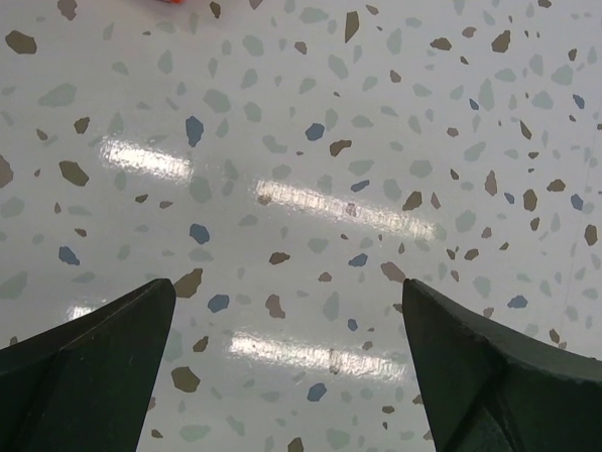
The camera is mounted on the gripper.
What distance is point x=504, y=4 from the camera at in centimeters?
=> 33.3
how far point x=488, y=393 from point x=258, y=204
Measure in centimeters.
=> 22.6
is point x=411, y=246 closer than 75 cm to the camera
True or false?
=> True
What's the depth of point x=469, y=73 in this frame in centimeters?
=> 32.5
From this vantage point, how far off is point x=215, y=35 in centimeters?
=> 28.5
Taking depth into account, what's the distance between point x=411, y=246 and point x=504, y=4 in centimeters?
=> 22.8
